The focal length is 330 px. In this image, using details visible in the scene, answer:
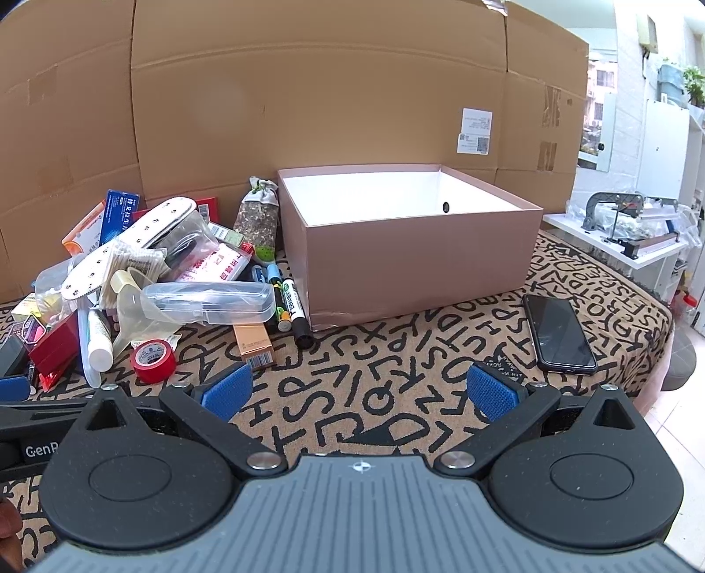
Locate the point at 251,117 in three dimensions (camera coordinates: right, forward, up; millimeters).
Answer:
(-167, 429, 257)

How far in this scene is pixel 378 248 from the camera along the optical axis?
0.31m

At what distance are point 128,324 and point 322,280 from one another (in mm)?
221

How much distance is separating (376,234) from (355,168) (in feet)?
0.89

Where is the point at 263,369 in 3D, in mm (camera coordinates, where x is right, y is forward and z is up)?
(-92, 291, -76)

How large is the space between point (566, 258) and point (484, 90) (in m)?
0.35

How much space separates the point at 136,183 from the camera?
41.3cm

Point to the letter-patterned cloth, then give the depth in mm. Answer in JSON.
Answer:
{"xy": [397, 366], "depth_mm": 299}

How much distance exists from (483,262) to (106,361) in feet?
1.39

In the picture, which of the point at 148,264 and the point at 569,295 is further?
the point at 569,295

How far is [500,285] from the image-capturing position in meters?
0.40

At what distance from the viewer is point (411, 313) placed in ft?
1.23

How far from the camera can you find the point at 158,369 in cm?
26.2

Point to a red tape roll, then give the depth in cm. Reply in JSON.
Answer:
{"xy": [154, 355], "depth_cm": 29.2}

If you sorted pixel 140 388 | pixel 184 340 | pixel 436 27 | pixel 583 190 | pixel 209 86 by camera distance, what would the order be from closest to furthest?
pixel 140 388
pixel 184 340
pixel 209 86
pixel 436 27
pixel 583 190

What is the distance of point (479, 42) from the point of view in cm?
46.3

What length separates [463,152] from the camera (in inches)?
22.73

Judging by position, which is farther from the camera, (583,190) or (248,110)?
(583,190)

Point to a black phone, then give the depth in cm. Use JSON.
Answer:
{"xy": [558, 333], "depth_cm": 32.5}

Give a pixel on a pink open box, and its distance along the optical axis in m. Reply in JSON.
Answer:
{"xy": [410, 247], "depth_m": 0.321}

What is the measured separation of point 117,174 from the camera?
0.39 m
